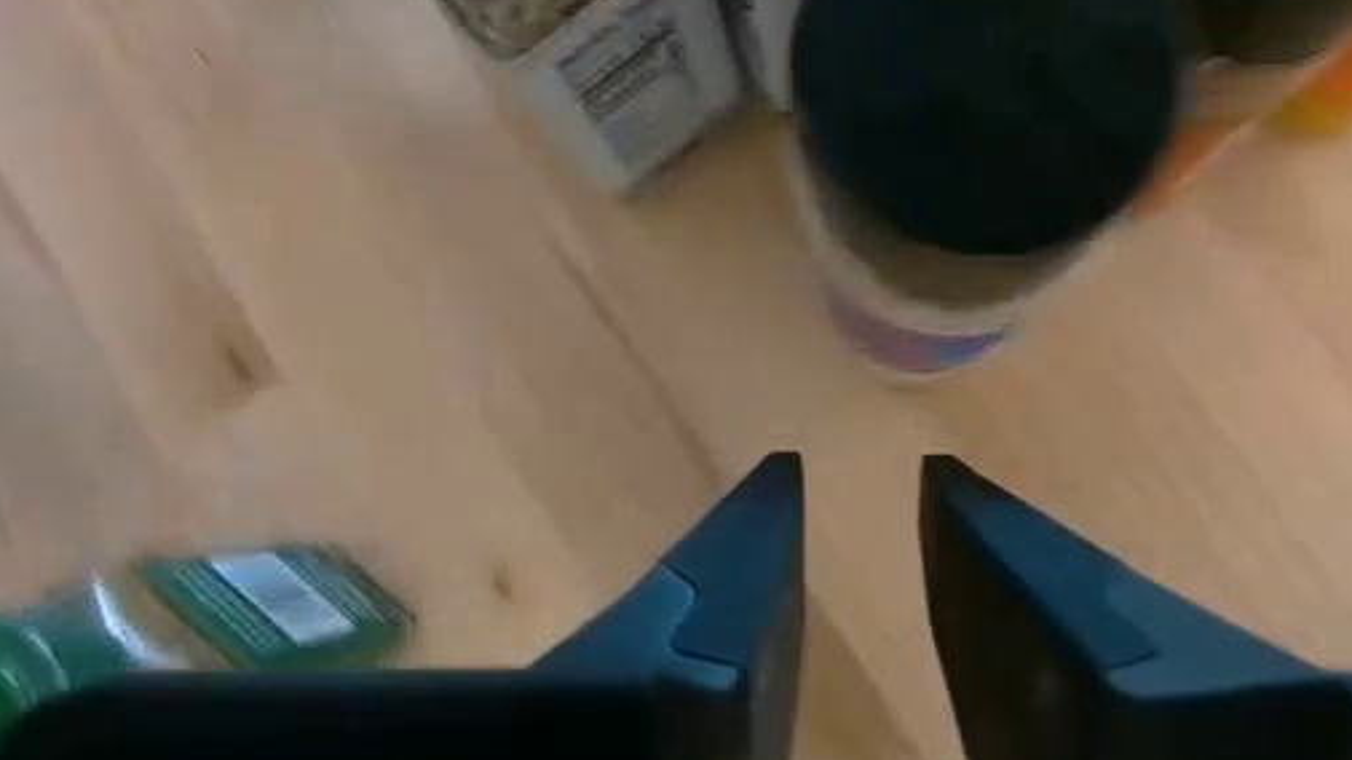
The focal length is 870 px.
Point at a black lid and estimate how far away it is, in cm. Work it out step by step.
Pixel: (991, 33)
Edge pixels: (793, 66), (1179, 66)
Size in the image = 1179 - 793 = 386 px
Physical size ≈ 4.2 cm
Depth = focal length × physical size / size in the image = 870 × 4.2 / 386 = 9.5 cm
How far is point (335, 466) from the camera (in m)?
0.257
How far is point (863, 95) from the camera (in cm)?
9.6
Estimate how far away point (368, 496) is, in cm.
25.5
